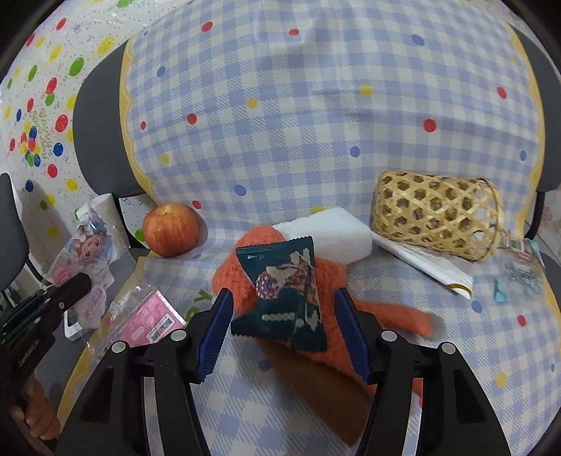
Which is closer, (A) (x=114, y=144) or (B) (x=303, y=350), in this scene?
(B) (x=303, y=350)

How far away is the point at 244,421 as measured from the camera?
102 millimetres

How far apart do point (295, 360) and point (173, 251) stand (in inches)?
8.45

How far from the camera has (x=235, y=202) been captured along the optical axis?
256 mm

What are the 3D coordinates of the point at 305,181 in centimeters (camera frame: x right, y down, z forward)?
(2.4, -6.2, 22.5)

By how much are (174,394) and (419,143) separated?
0.259 meters

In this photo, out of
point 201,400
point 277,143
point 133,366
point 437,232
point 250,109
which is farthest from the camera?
point 277,143

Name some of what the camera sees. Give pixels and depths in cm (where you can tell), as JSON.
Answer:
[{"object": "white block", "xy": [329, 229], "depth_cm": 21.0}, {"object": "pink-labelled clear packet", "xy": [147, 319]}, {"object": "folded white paper", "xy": [431, 268], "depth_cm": 16.2}, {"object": "dark teal snack packet", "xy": [284, 298], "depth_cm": 12.0}, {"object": "woven bamboo basket", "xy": [435, 219], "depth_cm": 15.6}, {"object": "orange knitted cloth", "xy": [329, 280], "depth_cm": 15.9}]

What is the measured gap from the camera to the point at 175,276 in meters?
0.237

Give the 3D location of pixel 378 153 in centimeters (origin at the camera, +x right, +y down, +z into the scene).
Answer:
(9.8, -8.8, 19.5)

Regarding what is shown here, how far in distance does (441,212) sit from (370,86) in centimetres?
13.3

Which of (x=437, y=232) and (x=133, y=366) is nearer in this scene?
(x=133, y=366)

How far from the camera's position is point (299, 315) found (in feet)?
0.391

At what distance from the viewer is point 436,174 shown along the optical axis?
0.188 m

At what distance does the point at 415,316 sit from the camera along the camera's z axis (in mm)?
134

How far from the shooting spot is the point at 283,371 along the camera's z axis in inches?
4.70

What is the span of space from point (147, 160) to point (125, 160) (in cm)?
4.9

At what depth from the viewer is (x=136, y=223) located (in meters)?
0.469
